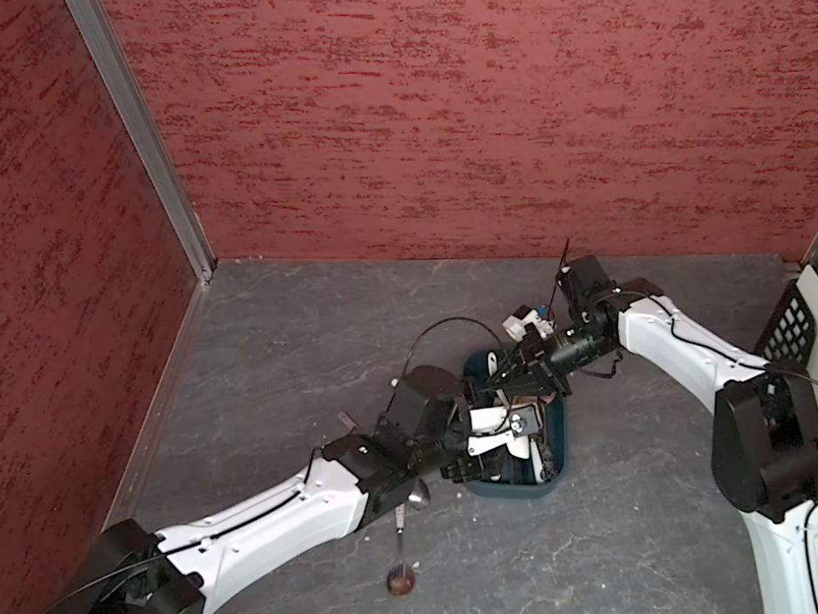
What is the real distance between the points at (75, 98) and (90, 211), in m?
0.154
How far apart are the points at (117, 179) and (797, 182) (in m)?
1.128
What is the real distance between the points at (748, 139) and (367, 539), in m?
0.871
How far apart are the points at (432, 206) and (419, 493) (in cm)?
51.6
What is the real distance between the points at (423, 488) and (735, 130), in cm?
75.5
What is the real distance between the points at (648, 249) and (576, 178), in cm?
24.0
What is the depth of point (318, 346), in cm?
111.5
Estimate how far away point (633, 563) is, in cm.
87.8
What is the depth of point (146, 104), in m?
1.002
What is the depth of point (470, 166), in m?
1.091
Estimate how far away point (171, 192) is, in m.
1.106
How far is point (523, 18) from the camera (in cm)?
89.2
